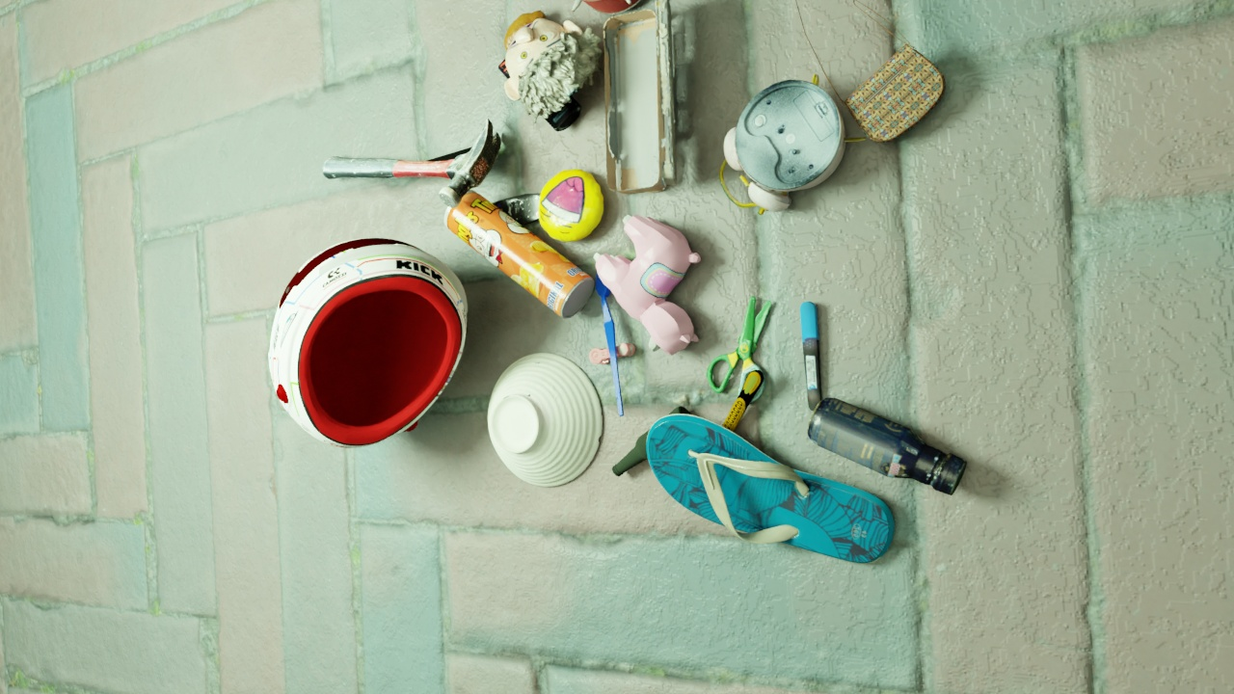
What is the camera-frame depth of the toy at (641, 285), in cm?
105.1
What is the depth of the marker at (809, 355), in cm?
98.9
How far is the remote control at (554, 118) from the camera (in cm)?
114.9
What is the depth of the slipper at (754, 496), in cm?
98.7
